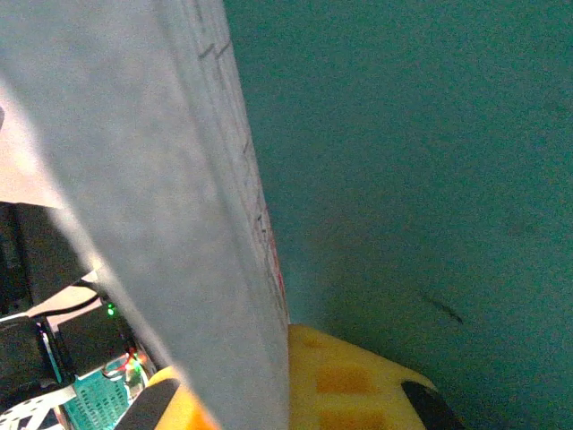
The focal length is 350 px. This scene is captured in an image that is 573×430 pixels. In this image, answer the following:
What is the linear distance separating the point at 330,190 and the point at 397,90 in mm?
25

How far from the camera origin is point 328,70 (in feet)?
0.210

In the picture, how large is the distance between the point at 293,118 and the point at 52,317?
40.0 centimetres

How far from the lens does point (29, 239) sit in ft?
0.637

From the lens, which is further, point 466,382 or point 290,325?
point 290,325

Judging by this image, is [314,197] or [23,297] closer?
[314,197]

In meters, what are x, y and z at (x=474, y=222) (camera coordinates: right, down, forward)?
(0.028, 0.001, 0.052)

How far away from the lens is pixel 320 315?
9.2 cm

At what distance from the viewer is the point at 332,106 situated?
0.066 m

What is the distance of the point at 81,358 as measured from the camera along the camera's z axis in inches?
13.71

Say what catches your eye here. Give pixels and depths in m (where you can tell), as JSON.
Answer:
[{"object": "sheet", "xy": [161, 179]}, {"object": "folder", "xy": [402, 134], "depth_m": 0.057}]

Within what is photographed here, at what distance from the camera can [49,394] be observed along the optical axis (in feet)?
1.063

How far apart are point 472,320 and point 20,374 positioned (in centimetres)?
38.2

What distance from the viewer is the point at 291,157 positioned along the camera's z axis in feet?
0.262

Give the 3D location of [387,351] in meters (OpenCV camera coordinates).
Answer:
(0.022, 0.030, 0.077)

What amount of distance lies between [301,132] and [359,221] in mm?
23

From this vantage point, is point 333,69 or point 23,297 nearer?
point 333,69

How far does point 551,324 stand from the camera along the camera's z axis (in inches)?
1.90
